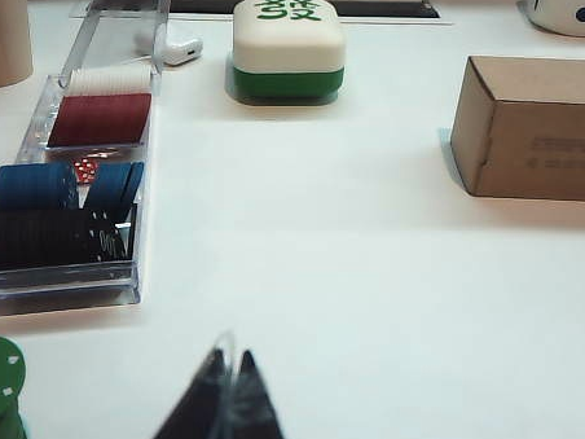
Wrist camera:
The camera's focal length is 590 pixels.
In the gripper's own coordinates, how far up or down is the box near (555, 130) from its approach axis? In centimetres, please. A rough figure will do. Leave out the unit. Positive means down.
8
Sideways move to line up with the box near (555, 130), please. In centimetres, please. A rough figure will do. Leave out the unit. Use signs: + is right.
17
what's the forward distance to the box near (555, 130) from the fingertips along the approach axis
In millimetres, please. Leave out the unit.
243
